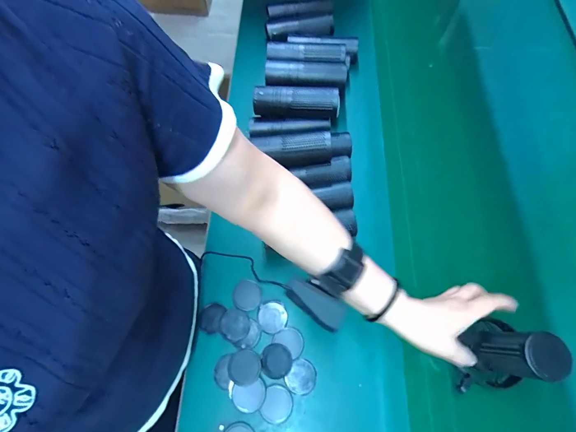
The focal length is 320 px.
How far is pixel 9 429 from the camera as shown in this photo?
0.610 ft

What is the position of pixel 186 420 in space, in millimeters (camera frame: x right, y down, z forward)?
(-154, 310, 488)

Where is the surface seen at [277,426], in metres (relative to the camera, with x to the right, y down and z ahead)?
(-0.016, 0.314, 0.479)

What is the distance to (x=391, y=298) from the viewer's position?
0.36 metres

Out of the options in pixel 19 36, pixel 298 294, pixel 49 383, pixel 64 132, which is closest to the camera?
pixel 19 36

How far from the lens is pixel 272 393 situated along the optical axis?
49.2 centimetres

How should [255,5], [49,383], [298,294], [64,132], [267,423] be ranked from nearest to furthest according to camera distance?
[64,132] → [49,383] → [298,294] → [267,423] → [255,5]

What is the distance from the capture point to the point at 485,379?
0.47 m

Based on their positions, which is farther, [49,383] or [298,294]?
[298,294]

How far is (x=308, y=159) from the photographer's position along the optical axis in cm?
59.9

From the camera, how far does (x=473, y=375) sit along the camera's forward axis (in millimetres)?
476

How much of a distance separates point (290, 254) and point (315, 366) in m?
0.24

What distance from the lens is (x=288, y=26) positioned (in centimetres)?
75.8

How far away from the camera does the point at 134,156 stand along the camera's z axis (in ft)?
0.65

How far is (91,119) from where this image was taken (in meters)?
0.18

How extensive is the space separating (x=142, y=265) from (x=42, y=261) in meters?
0.06

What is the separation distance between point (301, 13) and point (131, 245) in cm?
79.8

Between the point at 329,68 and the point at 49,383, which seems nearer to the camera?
the point at 49,383

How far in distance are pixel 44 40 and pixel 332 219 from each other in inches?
11.22

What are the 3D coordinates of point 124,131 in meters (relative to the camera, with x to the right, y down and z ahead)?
(-0.096, -0.050, 0.190)

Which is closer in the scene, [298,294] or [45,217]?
[45,217]

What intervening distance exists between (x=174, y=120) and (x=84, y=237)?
9.6 cm

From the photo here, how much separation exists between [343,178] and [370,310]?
0.30 m
